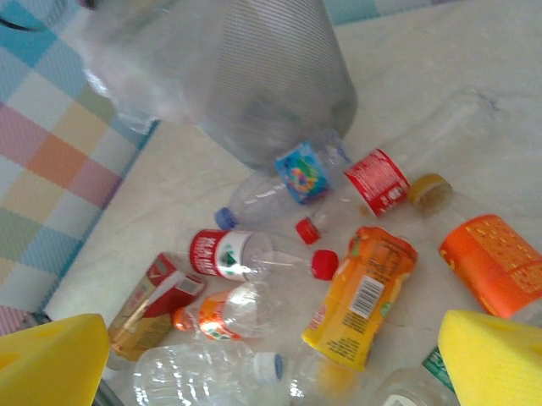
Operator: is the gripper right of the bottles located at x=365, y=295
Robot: No.
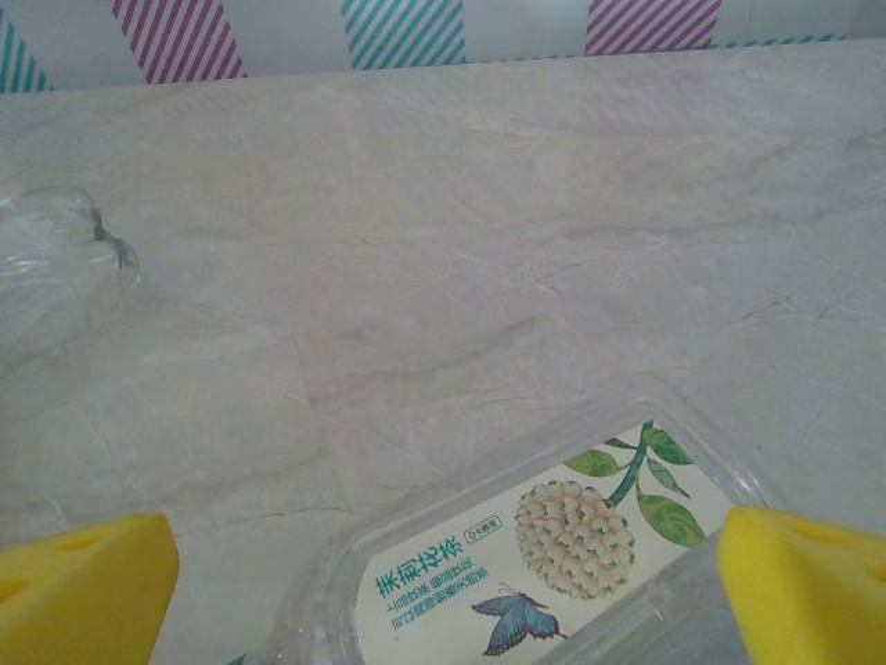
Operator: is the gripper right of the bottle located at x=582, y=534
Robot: No.
